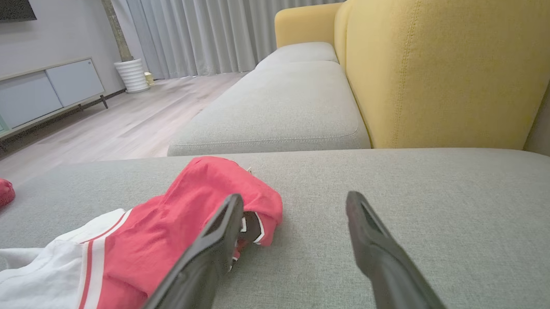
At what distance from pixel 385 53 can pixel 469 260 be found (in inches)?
18.66

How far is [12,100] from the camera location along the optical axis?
194.8cm

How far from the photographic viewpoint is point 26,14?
233.9 cm

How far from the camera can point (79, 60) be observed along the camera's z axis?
2499 mm

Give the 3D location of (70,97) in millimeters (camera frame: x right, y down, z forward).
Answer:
(-1815, -504, 2385)

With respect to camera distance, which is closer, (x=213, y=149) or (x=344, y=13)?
(x=213, y=149)

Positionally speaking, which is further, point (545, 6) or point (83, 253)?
point (545, 6)

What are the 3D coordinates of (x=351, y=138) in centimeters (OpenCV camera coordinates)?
(19.2, -3.9, 63.9)

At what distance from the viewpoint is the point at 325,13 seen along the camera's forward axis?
2577mm

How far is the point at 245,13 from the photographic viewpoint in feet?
11.676

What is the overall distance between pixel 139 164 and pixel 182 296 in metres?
0.536

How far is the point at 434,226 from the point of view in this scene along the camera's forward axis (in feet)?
0.867

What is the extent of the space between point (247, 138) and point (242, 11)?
3.420m

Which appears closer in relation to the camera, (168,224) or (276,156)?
(168,224)

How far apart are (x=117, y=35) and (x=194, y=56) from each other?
984 millimetres

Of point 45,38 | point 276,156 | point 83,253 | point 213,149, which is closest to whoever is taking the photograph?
point 83,253

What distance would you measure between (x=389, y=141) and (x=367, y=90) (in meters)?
0.242

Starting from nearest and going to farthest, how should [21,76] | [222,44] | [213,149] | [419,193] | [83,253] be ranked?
[83,253]
[419,193]
[213,149]
[21,76]
[222,44]

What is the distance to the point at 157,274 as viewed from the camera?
216mm

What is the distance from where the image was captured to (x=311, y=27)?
266.5cm

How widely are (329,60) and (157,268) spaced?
1.654 meters

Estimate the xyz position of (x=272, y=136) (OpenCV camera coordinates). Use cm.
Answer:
(-0.5, -4.6, 66.4)

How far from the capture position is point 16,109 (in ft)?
6.463
